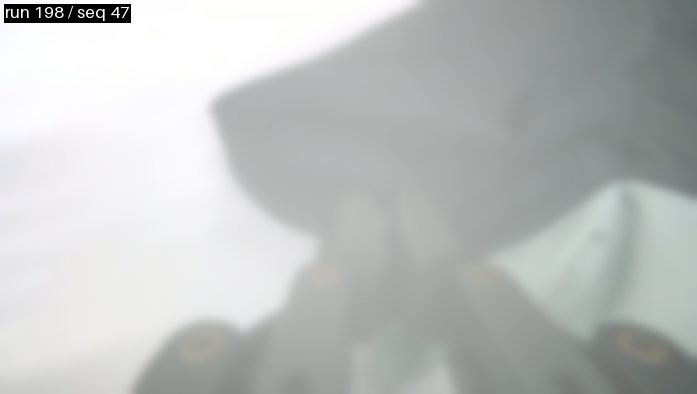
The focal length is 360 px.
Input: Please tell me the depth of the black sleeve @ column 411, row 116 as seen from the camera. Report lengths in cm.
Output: 10.6 cm
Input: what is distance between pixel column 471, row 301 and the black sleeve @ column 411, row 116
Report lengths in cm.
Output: 6.1 cm
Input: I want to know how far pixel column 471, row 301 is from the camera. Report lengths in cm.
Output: 6.3 cm
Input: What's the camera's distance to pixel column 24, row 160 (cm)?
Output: 11.6 cm
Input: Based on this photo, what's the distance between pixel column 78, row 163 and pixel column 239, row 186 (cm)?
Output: 5.8 cm
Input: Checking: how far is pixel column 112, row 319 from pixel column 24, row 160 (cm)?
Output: 6.4 cm
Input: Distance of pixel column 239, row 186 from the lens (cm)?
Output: 10.5 cm
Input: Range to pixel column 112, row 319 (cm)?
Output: 9.9 cm
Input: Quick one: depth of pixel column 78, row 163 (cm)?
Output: 11.6 cm
